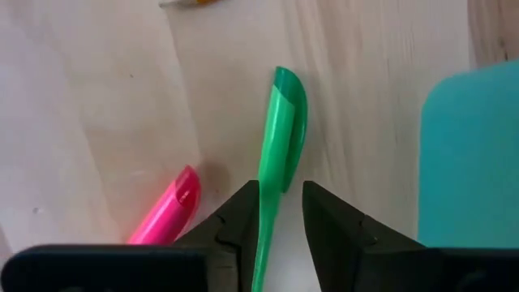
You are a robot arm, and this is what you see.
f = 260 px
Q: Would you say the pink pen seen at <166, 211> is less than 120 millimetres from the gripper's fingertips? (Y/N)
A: Y
